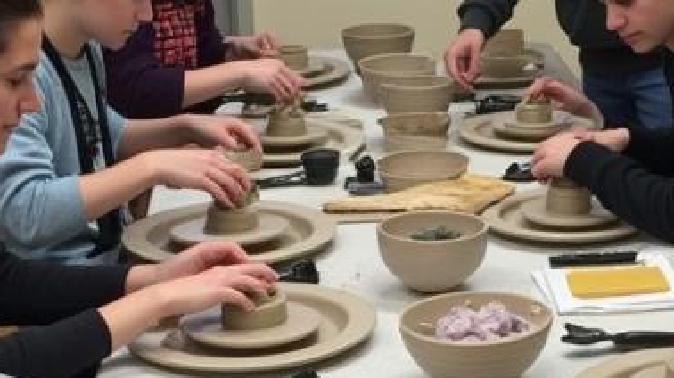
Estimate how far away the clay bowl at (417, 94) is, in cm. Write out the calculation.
Edges: (378, 96), (455, 92)
Physical size ≈ 13.9 cm
Size in the image = √((455 − 378)² + (96 − 92)²) = 77 px
Focal length ≈ 1650 px
Distance from the camera = focal length × physical size ÷ size in the image = 1650 × 13.9 ÷ 77 = 297.9 cm
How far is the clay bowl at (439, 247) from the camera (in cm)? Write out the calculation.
Edges: (377, 242), (487, 242)
Physical size ≈ 14.0 cm
Size in the image = 487 − 377 = 110 px
Distance from the camera = focal length × physical size ÷ size in the image = 1650 × 14.0 ÷ 110 = 210.0 cm
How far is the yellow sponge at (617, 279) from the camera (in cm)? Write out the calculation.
Edges: (566, 285), (668, 280)
Physical size ≈ 13.3 cm
Size in the image = √((668 − 566)² + (285 − 280)²) = 102 px
Distance from the camera = focal length × physical size ÷ size in the image = 1650 × 13.3 ÷ 102 = 215.1 cm
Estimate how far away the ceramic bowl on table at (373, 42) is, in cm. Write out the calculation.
Edges: (344, 48), (414, 29)
Physical size ≈ 15.7 cm
Size in the image = √((414 − 344)² + (48 − 29)²) = 73 px
Distance from the camera = focal length × physical size ÷ size in the image = 1650 × 15.7 ÷ 73 = 354.9 cm
